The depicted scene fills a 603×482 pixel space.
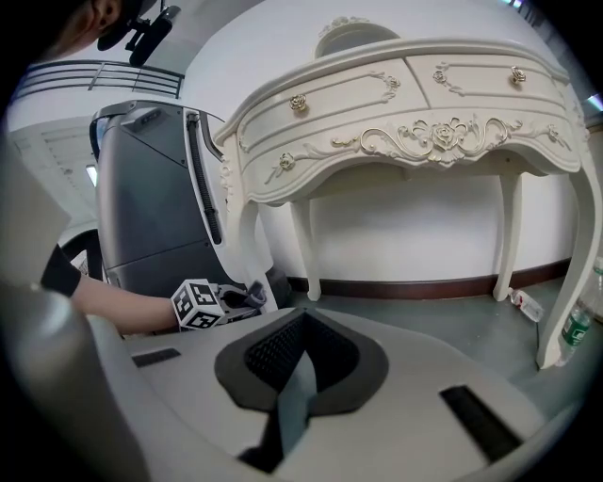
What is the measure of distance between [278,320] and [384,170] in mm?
545

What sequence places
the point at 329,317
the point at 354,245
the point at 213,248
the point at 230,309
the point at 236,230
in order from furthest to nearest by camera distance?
the point at 354,245 → the point at 213,248 → the point at 236,230 → the point at 230,309 → the point at 329,317

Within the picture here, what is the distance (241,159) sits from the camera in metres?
0.297

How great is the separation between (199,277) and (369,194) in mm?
699

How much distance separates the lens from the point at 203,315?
0.206 m

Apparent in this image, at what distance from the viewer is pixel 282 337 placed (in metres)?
0.076

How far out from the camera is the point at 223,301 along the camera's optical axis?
290mm

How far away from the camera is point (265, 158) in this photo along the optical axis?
0.246 meters

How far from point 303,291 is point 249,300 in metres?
0.524

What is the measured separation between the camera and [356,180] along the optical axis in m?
0.490

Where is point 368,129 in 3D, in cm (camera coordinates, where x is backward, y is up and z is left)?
(-17.0, 16.2, -9.3)

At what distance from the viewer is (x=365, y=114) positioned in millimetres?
170

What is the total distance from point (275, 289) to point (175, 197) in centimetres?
57.8

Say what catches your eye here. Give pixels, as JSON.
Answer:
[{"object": "dark grey cabinet", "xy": [151, 188]}]

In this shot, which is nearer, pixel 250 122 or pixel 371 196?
pixel 250 122

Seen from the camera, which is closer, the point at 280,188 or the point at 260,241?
the point at 280,188

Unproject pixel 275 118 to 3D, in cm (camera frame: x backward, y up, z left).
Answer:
(-21.8, 22.8, 5.7)

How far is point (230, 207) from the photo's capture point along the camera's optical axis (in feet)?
1.147
